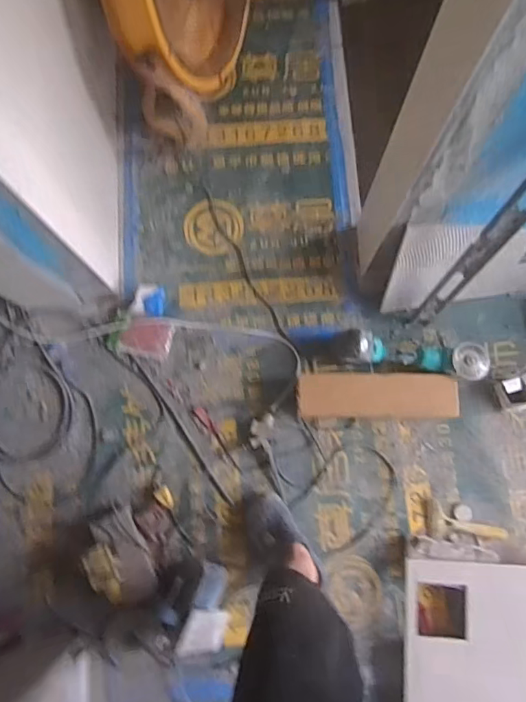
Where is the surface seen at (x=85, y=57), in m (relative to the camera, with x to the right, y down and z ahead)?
(-0.437, -0.723, 1.236)

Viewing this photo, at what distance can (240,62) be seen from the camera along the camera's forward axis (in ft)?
4.894

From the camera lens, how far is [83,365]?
1.349 meters

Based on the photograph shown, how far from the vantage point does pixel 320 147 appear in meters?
1.466

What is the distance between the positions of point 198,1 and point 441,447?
50.74 inches

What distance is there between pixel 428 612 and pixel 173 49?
1.516 meters

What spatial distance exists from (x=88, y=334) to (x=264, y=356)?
479mm

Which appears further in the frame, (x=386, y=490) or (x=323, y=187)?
(x=323, y=187)

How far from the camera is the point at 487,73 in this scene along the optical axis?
0.638m

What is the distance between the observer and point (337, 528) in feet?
4.182

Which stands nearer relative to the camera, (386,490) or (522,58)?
(522,58)

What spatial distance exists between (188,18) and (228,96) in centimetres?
25.6

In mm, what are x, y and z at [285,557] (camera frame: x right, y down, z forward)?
(52, 483, 1174)

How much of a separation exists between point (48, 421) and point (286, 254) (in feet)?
2.573

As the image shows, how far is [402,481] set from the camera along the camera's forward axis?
129.3cm

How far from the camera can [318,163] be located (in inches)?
57.47

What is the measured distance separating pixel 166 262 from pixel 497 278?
881mm

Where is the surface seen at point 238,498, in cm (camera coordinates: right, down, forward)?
(-6.2, 37.6, 128.0)

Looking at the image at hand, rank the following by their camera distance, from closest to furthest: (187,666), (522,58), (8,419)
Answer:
1. (522,58)
2. (187,666)
3. (8,419)

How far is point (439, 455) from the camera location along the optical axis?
1.301 m

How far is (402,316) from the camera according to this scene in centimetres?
137.1

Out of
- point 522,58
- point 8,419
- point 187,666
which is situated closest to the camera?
point 522,58

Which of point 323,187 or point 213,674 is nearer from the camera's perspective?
point 213,674
